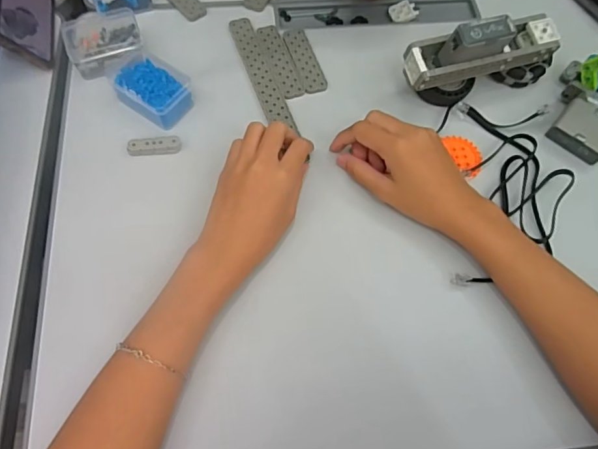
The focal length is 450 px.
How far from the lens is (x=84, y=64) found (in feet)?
1.486

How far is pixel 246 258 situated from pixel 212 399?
11.4 cm

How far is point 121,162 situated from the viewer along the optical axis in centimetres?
43.4

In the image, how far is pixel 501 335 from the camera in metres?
0.380

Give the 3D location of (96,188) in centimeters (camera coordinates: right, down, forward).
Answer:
(-19.1, -3.4, 42.1)

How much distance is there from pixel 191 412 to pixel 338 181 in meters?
0.238

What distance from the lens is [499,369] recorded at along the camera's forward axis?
37.1cm

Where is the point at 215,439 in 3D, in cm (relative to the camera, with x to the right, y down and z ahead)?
(-6.4, 16.4, 34.2)

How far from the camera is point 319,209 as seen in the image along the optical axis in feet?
1.377

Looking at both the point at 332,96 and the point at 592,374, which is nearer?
the point at 592,374

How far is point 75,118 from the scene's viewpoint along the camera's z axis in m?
0.449

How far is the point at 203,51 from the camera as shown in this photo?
49.0 cm

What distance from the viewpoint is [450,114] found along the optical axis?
0.468 m

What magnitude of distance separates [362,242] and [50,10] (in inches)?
16.75

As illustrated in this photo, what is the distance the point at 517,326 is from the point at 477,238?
0.267 ft

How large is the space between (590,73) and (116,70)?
18.40 inches

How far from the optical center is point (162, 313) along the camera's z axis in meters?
0.335

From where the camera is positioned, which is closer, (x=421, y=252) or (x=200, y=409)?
(x=200, y=409)

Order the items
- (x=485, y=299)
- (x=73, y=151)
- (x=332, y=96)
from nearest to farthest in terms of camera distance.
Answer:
(x=485, y=299), (x=73, y=151), (x=332, y=96)

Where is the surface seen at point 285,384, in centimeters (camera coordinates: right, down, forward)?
(-1.1, 12.9, 36.4)

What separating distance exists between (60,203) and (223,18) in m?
0.273

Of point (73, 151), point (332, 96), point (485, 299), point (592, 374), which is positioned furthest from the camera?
point (332, 96)
